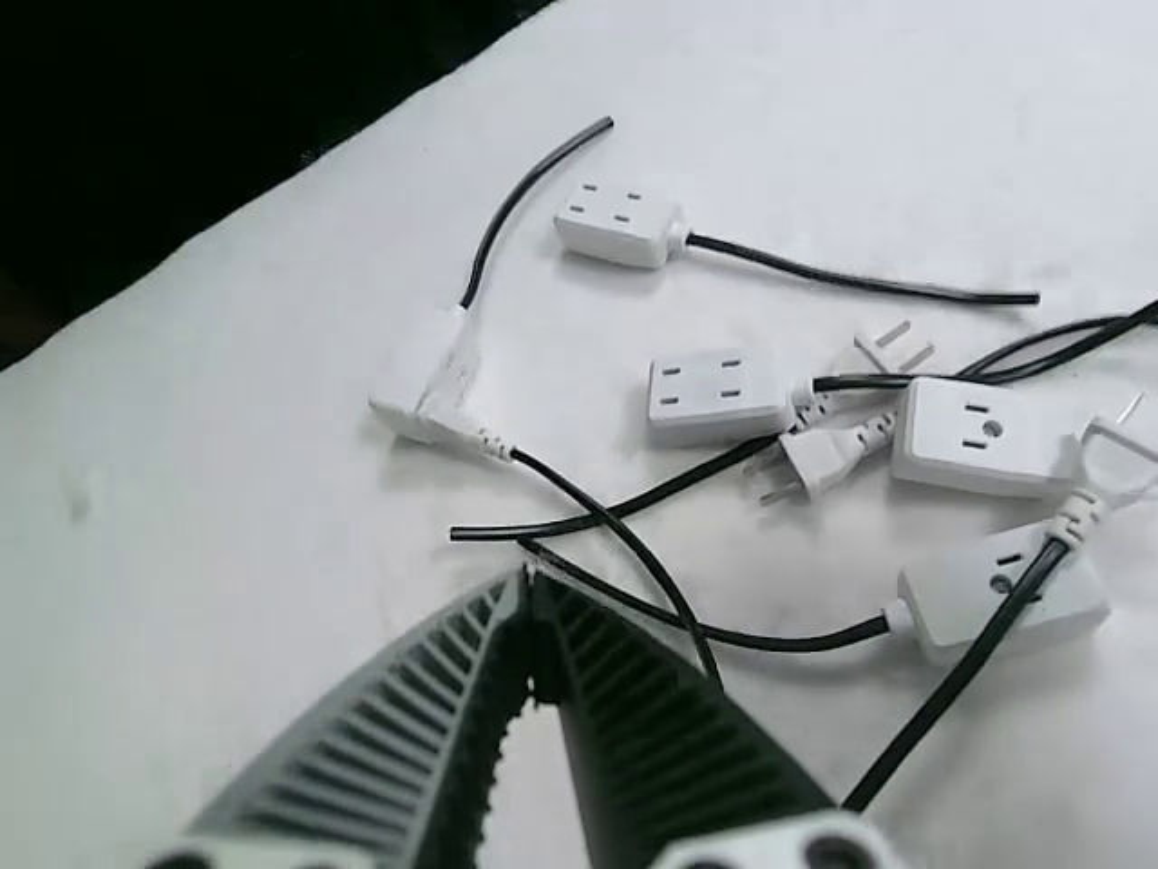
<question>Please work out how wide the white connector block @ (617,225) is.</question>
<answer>1.2 inches</answer>
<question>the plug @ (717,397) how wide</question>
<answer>1.2 inches</answer>
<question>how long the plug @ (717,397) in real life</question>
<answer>2.2 inches</answer>
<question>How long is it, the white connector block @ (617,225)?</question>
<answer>2.1 inches</answer>
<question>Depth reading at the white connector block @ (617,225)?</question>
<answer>13.0 inches</answer>
